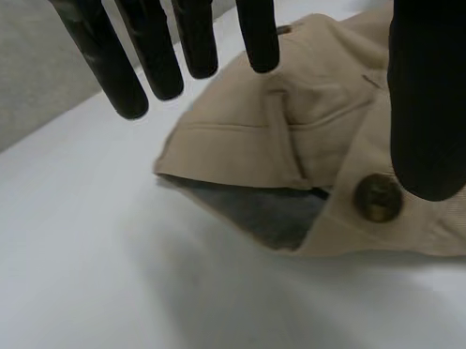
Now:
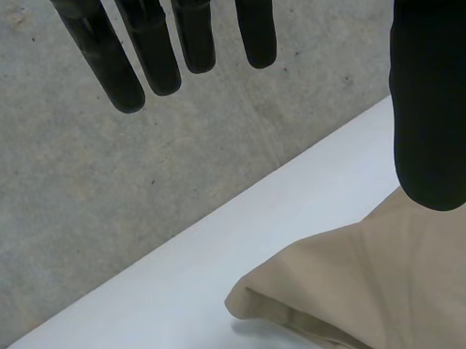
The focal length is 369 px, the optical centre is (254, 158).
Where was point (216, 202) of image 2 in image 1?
[59, 108]
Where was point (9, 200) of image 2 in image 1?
out of view
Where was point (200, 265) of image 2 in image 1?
[32, 172]
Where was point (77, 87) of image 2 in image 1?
out of view
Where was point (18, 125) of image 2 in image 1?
out of view
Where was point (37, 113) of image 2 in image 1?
out of view
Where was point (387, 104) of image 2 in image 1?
hidden
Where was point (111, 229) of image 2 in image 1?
out of view
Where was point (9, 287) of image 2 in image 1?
out of view
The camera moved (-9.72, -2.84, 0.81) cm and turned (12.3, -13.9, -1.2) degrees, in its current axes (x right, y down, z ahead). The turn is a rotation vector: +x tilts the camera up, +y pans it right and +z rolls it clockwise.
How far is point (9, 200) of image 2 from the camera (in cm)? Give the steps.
Match in image 1: out of view, so can't triangulate
Estimated depth ≈ 54.7 cm
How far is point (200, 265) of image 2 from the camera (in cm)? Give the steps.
Match in image 1: (32, 172)
Lens distortion: small
Corrected for the turn = (32, 172) rotated by (-12.3, 13.9, 1.2) degrees = (135, 244)
Shift in x = 135 - 200 = -65 px
Pixels from centre = 135 - 254 = -119 px
Depth = (focal length * move right - pixels from centre * move ahead) / shift = (369 * (-9.72) - (-119) * 0.81) / (-65) = (-3586.68 - (-96.39)) / (-65) = -3490.29 / (-65) = 53.7 cm
